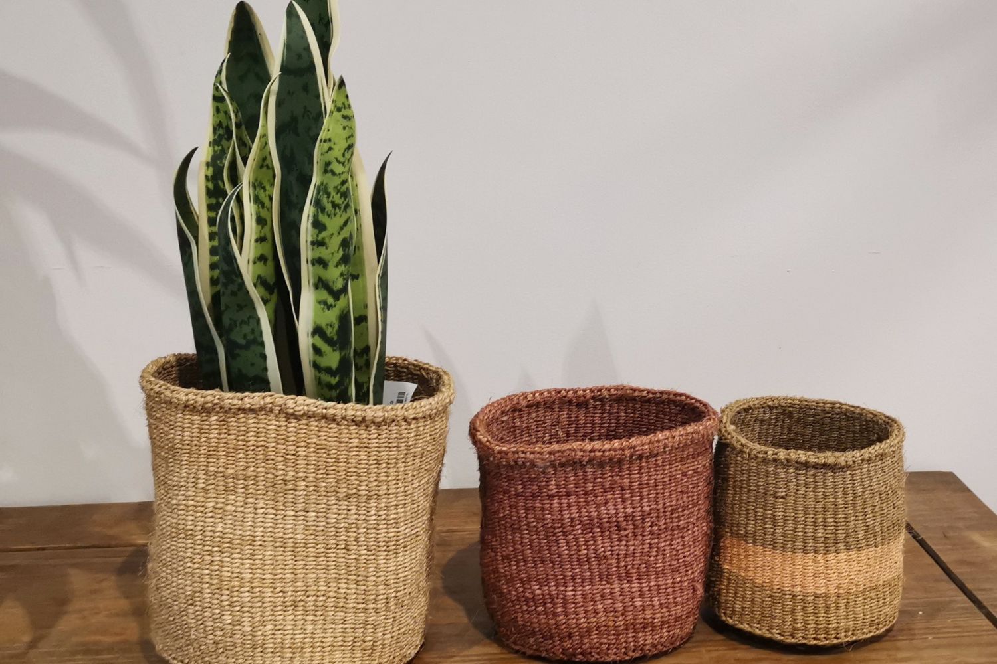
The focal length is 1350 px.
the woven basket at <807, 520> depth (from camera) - 105 centimetres.
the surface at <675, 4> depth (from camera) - 131 centimetres.
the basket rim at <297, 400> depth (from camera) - 96 centimetres.
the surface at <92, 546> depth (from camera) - 126 centimetres.
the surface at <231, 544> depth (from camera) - 98 centimetres.
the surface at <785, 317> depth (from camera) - 141 centimetres.
